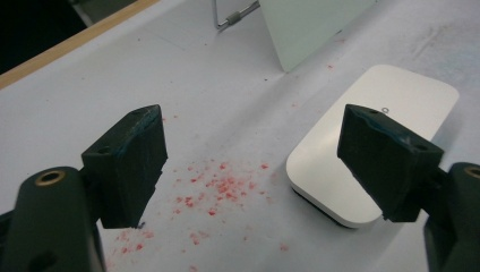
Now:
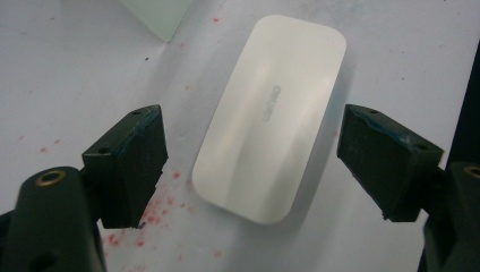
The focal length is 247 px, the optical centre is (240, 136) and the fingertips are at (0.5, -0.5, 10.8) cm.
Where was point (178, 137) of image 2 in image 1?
[275, 139]
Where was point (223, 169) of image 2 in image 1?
[323, 159]
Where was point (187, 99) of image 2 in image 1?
[291, 113]
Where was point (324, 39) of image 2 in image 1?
[435, 87]
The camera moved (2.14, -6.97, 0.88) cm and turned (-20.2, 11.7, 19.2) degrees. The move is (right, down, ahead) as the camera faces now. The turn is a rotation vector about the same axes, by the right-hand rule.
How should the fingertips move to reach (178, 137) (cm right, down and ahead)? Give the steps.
Same point in image 1: (275, 139)
Lens distortion: small
Corrected for the turn = (275, 139) rotated by (20.2, -11.7, -19.2) degrees = (209, 46)
Disparity in y = 46 - 137 = -91 px
Pixels from centre = 46 - 136 = -90 px
Depth = (focal length * move down - pixels from centre * move ahead) / disparity = (247 * (-6.97) - (-90) * 0.88) / (-91) = (-1721.59 - (-79.2)) / (-91) = -1642.39 / (-91) = 18.0 cm
Right of the camera = (x - centre x) * depth / focal length = (178 - 240) * 18.0 / 247 = -4.5 cm
Down from the camera = (y - centre y) * depth / focal length = (137 - 136) * 18.0 / 247 = 0.1 cm
From the fingertips = (right, down, depth) - fingertips = (-4.5, 0.1, 18.0) - (0.5, -0.5, 10.8) = (-5.0, 0.6, 7.2) cm
Is that point where the fingertips would close? no
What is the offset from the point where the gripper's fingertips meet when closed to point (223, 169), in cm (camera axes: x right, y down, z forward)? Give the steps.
Same point in image 1: (323, 159)
Lens distortion: small
Corrected for the turn = (323, 159) rotated by (20.2, -11.7, -19.2) degrees = (261, 52)
Disparity in y = 52 - 169 = -117 px
Pixels from centre = 52 - 136 = -84 px
Depth = (focal length * move down - pixels from centre * move ahead) / disparity = (247 * (-6.97) - (-84) * 0.88) / (-117) = (-1721.59 - (-73.92)) / (-117) = -1647.67 / (-117) = 14.1 cm
Right of the camera = (x - centre x) * depth / focal length = (223 - 240) * 14.1 / 247 = -1.0 cm
Down from the camera = (y - centre y) * depth / focal length = (169 - 136) * 14.1 / 247 = 1.9 cm
From the fingertips = (right, down, depth) - fingertips = (-1.0, 1.9, 14.1) - (0.5, -0.5, 10.8) = (-1.5, 2.4, 3.3) cm
Is that point where the fingertips would close? no
